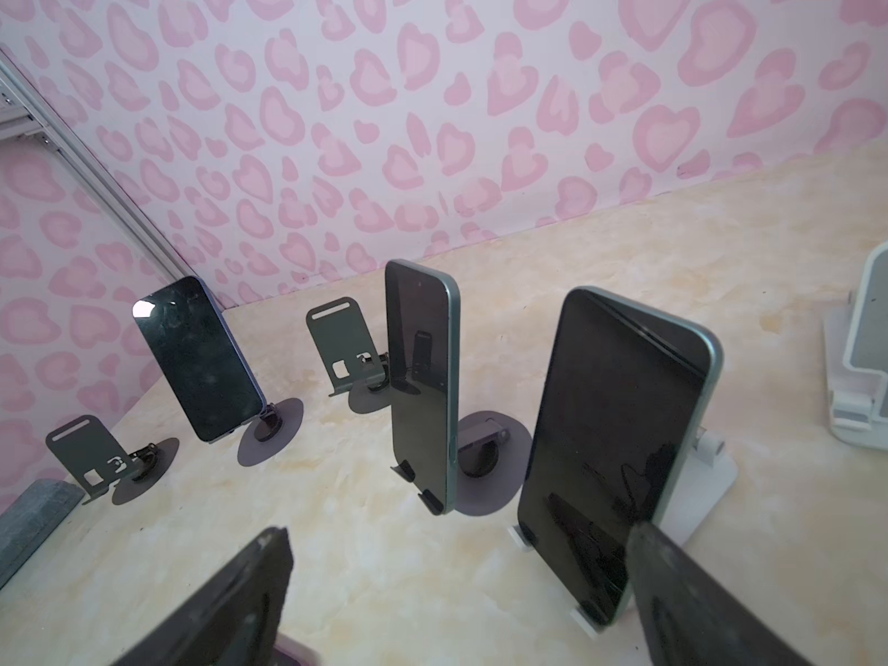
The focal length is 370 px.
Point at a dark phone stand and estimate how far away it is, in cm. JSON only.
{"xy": [338, 329], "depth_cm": 36.0}
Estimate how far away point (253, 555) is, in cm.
8.4
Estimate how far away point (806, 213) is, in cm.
35.5
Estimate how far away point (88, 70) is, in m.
0.571
